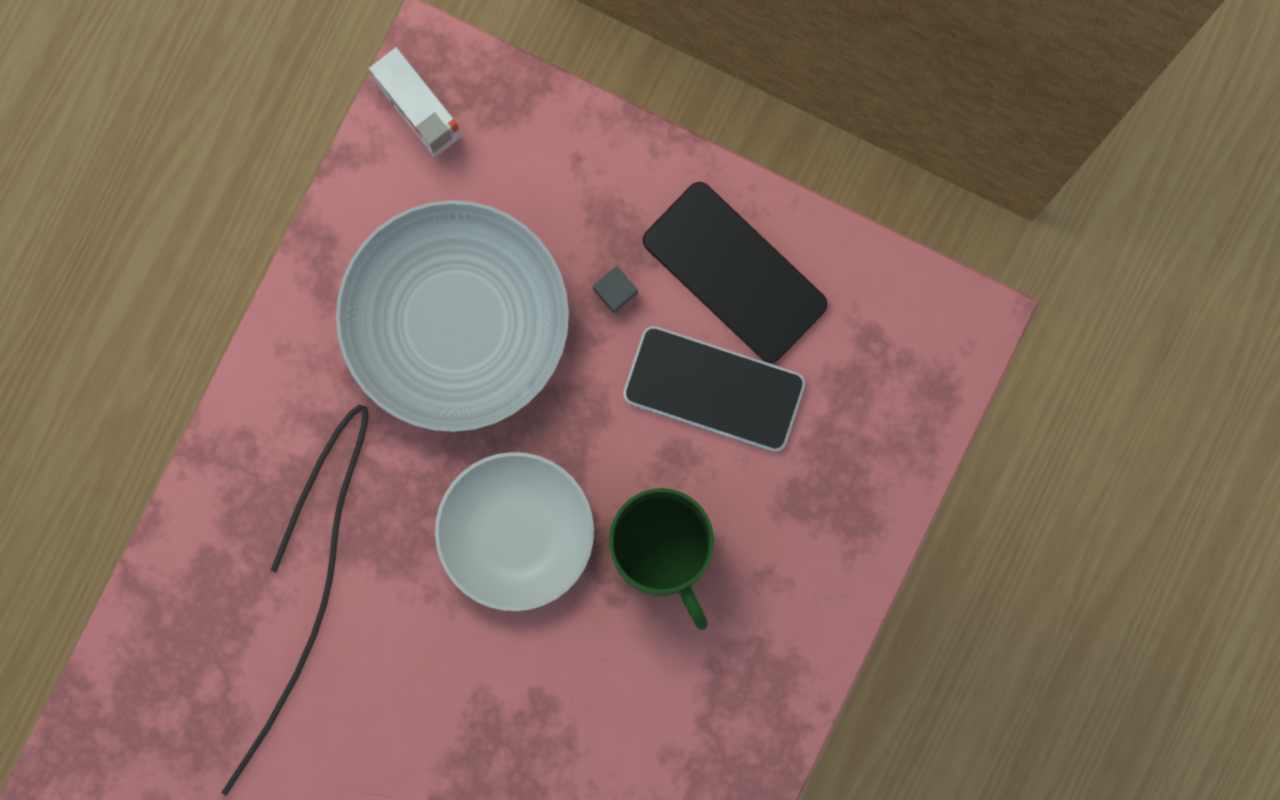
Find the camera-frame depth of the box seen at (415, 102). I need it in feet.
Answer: ~7.8 ft
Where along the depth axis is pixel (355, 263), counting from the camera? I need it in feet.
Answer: ~7.9 ft
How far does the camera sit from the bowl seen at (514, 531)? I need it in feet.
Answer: ~7.9 ft
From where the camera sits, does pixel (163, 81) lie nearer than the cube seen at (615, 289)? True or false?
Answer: false
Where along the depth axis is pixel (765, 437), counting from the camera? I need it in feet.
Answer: ~7.9 ft
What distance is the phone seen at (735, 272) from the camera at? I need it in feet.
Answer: ~8.0 ft
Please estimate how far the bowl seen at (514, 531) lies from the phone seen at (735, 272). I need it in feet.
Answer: ~0.9 ft
